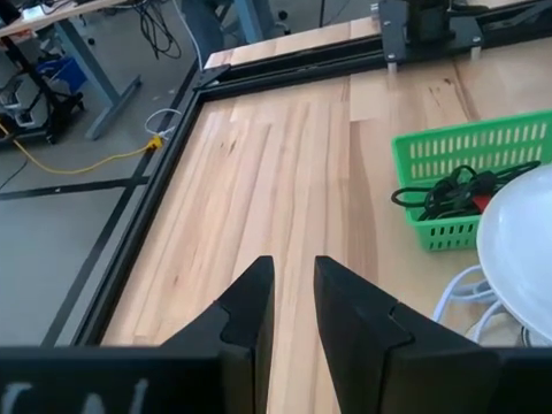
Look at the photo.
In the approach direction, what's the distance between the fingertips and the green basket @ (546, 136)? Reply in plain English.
That'd be 24.5cm.

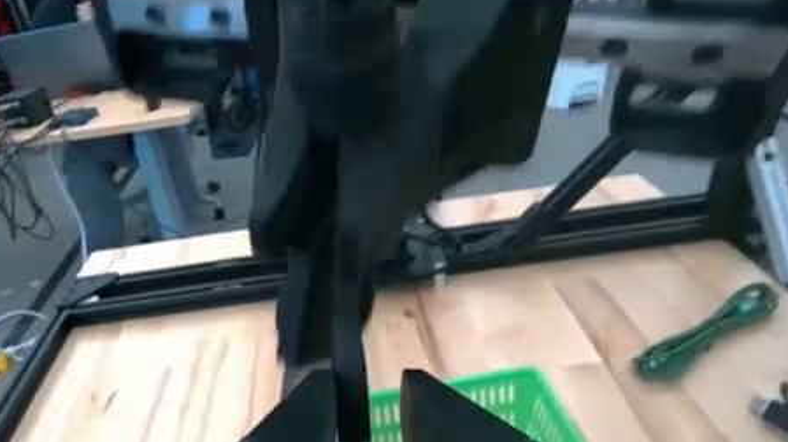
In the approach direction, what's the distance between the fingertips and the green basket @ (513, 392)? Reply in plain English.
That'd be 26.8cm.

